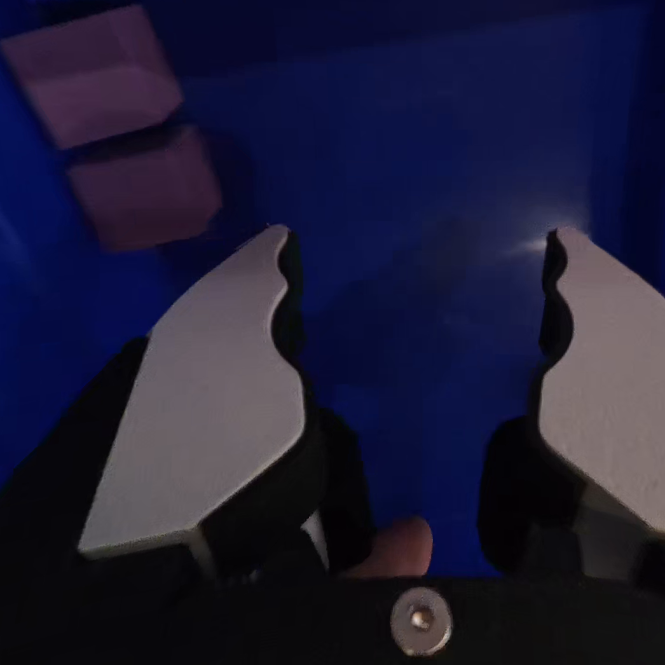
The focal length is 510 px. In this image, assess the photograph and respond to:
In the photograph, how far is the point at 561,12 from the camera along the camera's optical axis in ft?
0.438

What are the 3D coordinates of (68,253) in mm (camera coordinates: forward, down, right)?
(145, -22, -66)

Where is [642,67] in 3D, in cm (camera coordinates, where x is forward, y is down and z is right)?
(14.2, -8.6, 10.1)

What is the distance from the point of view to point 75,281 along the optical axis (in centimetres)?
14.7

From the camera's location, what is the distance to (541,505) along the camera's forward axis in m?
0.076

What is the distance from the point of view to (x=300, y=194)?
0.170m

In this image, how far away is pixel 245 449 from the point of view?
77mm

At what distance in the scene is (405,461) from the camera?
0.253 m

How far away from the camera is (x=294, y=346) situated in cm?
10.8

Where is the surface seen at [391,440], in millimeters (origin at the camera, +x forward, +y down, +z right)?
(243, 48, 30)

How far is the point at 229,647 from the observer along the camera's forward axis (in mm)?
54

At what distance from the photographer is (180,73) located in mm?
147

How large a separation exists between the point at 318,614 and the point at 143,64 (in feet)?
0.413
